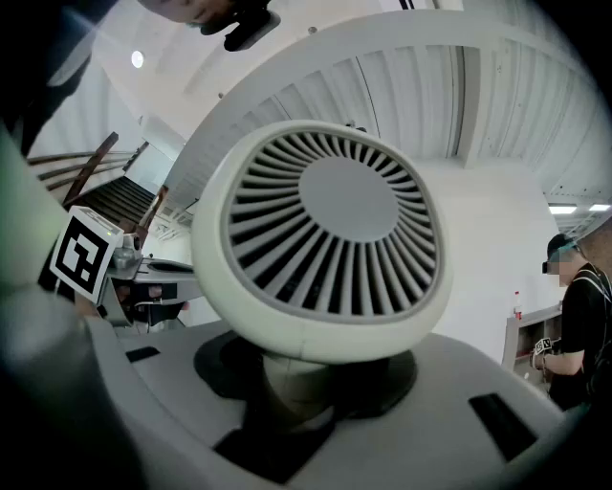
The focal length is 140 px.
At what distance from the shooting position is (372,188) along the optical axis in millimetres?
77

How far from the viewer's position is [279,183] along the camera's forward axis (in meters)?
0.07

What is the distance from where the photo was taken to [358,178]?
0.08 meters

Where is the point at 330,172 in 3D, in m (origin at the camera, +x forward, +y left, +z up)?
(0.078, -0.015, 0.040)

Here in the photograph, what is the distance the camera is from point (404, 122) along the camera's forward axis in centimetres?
76.2

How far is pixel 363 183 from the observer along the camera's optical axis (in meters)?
0.08

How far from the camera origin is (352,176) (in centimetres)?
7.8

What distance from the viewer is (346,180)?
77 mm

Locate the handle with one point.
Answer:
[288, 384]

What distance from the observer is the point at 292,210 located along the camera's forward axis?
69 millimetres
